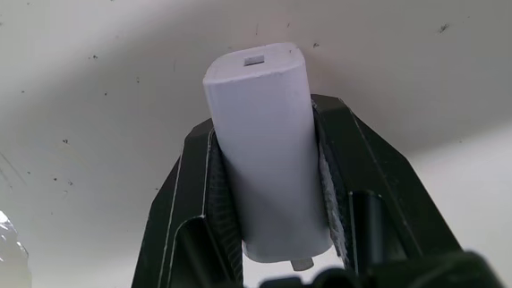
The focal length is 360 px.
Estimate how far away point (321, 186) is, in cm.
7.9
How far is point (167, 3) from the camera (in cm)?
9.7
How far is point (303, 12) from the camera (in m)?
0.092
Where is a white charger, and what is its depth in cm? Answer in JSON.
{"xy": [264, 154], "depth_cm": 7.5}
